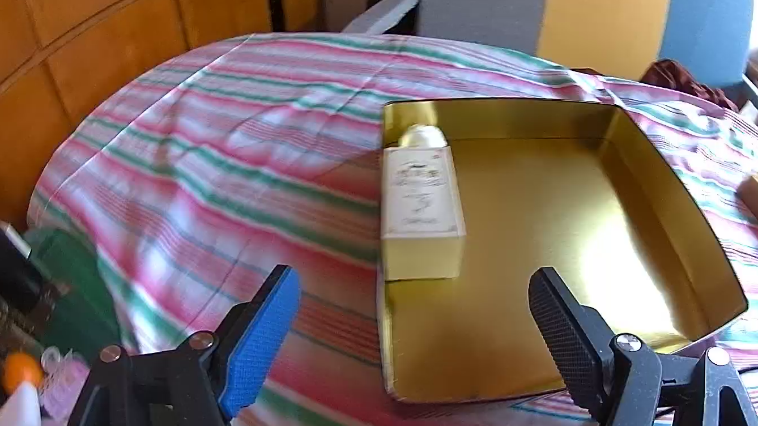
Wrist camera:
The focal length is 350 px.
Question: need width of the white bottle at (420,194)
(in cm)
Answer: 5.4

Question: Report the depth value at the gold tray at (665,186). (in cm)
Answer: 28.0

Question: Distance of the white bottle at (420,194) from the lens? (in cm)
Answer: 24.5

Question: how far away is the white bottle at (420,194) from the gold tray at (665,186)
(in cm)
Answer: 24.8

